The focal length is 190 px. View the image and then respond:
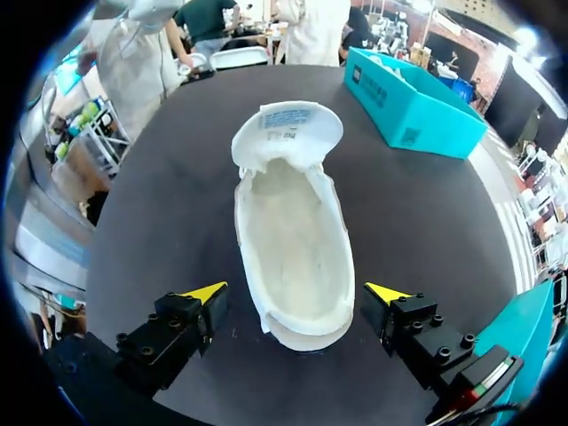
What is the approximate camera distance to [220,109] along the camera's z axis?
0.391 meters

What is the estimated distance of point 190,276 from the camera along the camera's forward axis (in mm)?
207

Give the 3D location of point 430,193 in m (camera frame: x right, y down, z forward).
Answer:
(0.255, -0.048, 0.286)

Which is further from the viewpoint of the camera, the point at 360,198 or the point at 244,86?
the point at 244,86

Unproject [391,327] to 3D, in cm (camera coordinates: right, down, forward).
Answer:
(4.4, 5.1, 6.8)

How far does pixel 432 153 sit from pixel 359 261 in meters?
0.347

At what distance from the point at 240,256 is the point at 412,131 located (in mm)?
379

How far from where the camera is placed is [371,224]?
0.826ft

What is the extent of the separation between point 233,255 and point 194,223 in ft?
0.265

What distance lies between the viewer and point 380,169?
0.993 ft

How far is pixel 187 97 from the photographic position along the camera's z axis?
45.6 centimetres

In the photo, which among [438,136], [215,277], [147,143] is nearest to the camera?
[215,277]

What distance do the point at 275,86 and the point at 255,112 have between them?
0.171 metres

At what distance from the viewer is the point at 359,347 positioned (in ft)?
0.574

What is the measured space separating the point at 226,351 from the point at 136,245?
21.7 cm

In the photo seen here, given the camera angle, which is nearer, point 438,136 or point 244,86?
point 438,136

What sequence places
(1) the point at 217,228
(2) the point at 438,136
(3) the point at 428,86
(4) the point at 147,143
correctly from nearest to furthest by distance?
(1) the point at 217,228
(2) the point at 438,136
(4) the point at 147,143
(3) the point at 428,86

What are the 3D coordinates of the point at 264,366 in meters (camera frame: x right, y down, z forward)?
(-0.037, 0.169, 0.163)

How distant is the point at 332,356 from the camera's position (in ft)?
0.560

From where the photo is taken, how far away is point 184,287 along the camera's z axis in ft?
0.653

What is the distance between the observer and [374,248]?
0.769ft

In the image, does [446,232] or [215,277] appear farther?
[446,232]

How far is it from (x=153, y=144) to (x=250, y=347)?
47.5cm
